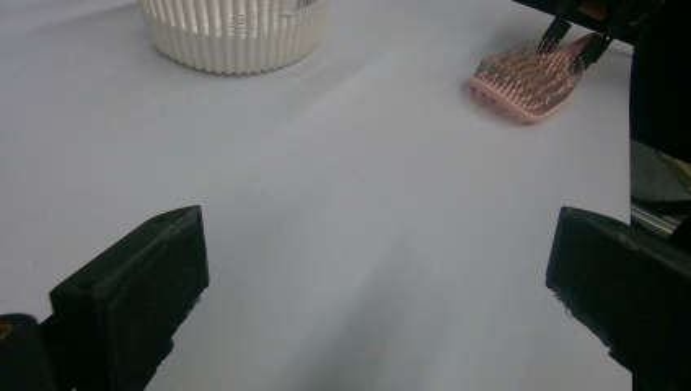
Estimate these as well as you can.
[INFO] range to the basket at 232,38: 24.1 cm.
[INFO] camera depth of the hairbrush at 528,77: 31.2 cm.
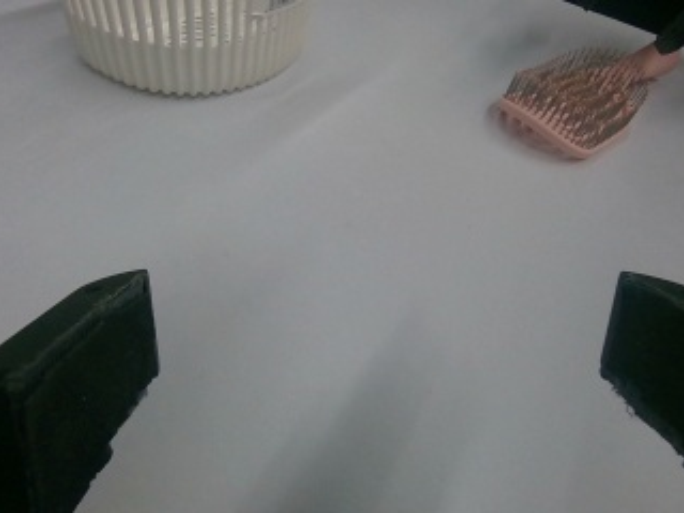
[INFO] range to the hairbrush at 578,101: 31.3 cm.
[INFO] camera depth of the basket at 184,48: 23.8 cm.
